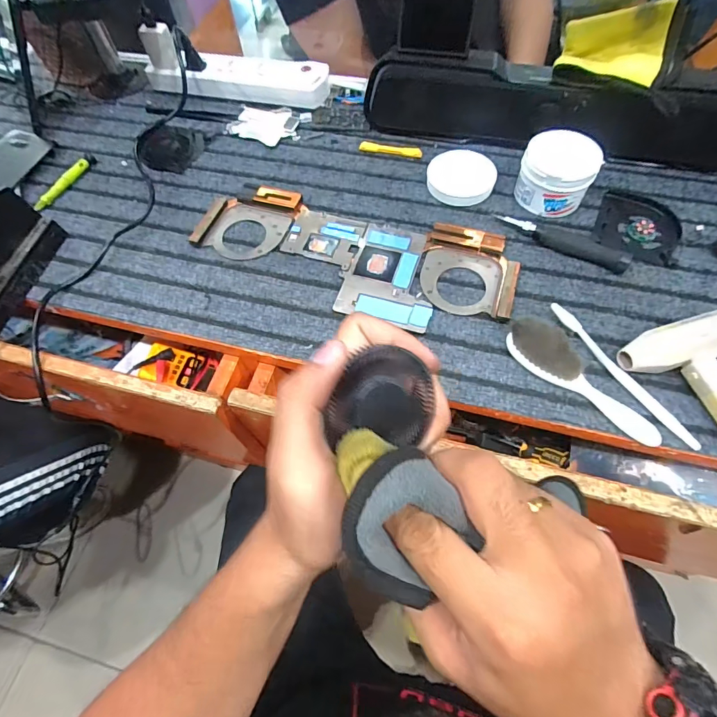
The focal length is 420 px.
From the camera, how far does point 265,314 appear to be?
0.426 m

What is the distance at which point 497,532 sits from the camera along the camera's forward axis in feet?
0.527

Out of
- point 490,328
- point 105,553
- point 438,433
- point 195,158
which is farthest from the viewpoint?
point 105,553

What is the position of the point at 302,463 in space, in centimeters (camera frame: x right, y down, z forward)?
(-2.3, 4.3, 17.3)

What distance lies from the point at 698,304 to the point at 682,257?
57 millimetres

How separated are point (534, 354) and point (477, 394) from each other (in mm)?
61

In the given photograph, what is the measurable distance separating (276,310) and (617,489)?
1.125 ft

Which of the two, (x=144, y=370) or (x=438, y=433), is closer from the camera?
(x=438, y=433)

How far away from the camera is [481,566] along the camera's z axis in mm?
161

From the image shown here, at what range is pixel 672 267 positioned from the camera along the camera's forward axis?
1.404 feet

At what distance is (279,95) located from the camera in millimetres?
578

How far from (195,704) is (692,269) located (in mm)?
550

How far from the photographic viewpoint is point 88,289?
0.450 m

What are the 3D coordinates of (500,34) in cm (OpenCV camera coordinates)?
(25.3, -57.8, 74.4)

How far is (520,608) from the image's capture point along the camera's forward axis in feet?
0.491

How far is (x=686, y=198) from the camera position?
18.76 inches

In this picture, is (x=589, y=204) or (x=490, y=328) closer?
(x=490, y=328)

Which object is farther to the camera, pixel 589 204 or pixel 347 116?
pixel 347 116

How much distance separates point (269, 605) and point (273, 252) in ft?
1.168

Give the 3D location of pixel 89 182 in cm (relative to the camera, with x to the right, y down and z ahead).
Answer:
(-34.4, -22.6, 53.4)

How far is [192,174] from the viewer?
0.533 metres

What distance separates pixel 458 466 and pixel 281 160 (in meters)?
0.495

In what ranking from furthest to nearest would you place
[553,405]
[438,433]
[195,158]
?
[195,158]
[553,405]
[438,433]
